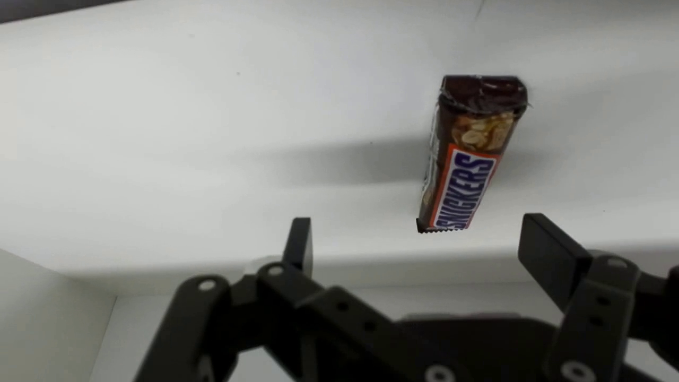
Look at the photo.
Find the real distance, not the image one, between the open cupboard seen at (159, 117) and the spot at pixel (257, 73).
[a] 4 centimetres
[b] 6 centimetres
[c] 14 centimetres
[d] 9 centimetres
b

distance the spot at pixel (450, 205) and the spot at pixel (244, 83)
[a] 6 centimetres
[b] 46 centimetres
[c] 23 centimetres
[d] 12 centimetres
d

Say the depth of the open cupboard seen at (159, 117).
[a] 36 centimetres
[b] 18 centimetres
b

